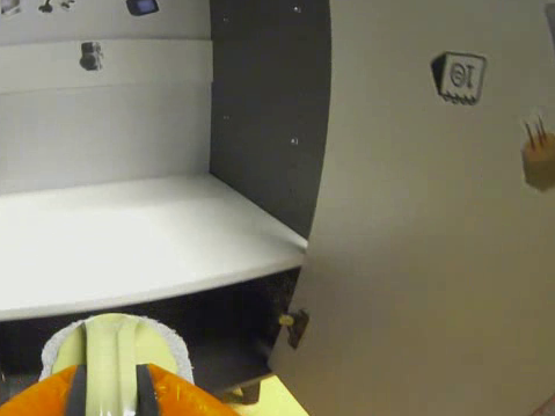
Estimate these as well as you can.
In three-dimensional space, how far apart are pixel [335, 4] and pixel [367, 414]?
Approximately 17.0 inches.

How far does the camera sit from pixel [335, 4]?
It's roughly 11.9 inches from the lens.

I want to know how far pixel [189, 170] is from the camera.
Approximately 24.0 inches.

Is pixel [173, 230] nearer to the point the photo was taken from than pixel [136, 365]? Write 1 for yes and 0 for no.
0

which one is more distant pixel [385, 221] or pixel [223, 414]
Pixel [385, 221] is deeper.

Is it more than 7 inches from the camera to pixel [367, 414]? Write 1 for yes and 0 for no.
1

